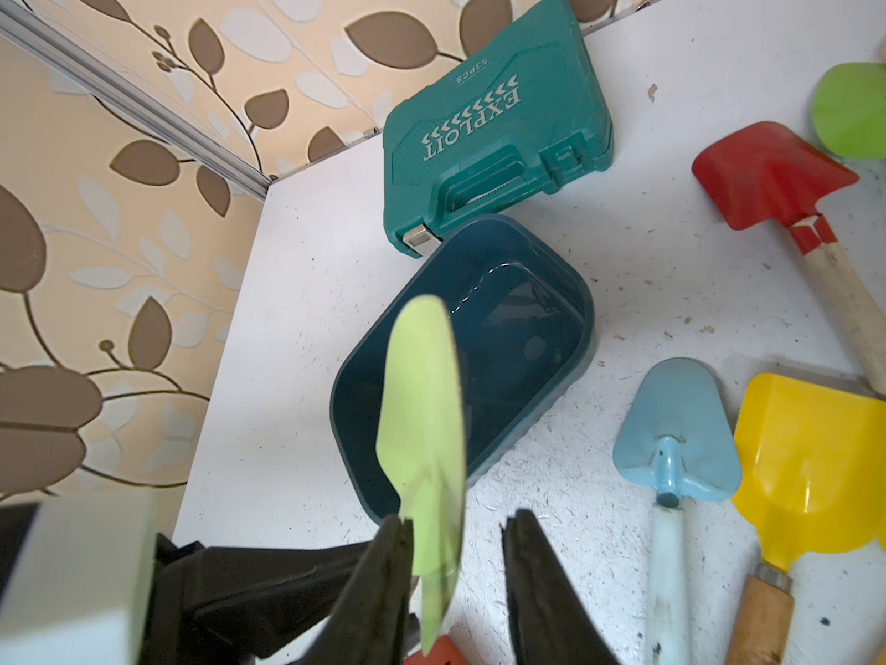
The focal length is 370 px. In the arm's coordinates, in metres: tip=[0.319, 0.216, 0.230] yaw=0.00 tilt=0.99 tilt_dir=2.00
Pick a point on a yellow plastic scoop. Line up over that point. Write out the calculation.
Yellow plastic scoop: at (819, 439)
Going straight down, the gripper lands at: (452, 537)
Error right in the image ≈ 0.118 m
Error up in the image ≈ 0.038 m
Image right, in the arm's axes = (cos(yaw), sin(yaw)) = (cos(0.00), sin(0.00)) = (1.000, 0.000)
Image up, in the arm's axes = (-sin(yaw), cos(yaw)) = (0.000, 1.000)
Move = error right × image right + error up × image up = 0.118 × (1.000, 0.000) + 0.038 × (0.000, 1.000) = (0.118, 0.038) m
Target = tip + move = (0.319, 0.216) + (0.118, 0.038) = (0.437, 0.254) m
Distance to move = √(0.118² + 0.038²) = 0.124 m
Already lined up (within 0.02 m)? 0.124 ≥ 0.02, so no
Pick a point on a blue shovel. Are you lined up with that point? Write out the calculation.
Blue shovel: at (675, 449)
Going straight down, the gripper lands at: (452, 537)
Error right in the image ≈ 0.047 m
Error up in the image ≈ 0.035 m
Image right, in the arm's axes = (cos(yaw), sin(yaw)) = (cos(0.00), sin(0.00)) = (1.000, 0.000)
Image up, in the arm's axes = (-sin(yaw), cos(yaw)) = (0.000, 1.000)
Move = error right × image right + error up × image up = 0.047 × (1.000, 0.000) + 0.035 × (0.000, 1.000) = (0.047, 0.035) m
Target = tip + move = (0.319, 0.216) + (0.047, 0.035) = (0.366, 0.251) m
Distance to move = √(0.047² + 0.035²) = 0.059 m
Lined up (within 0.02 m)? 0.059 ≥ 0.02, so no
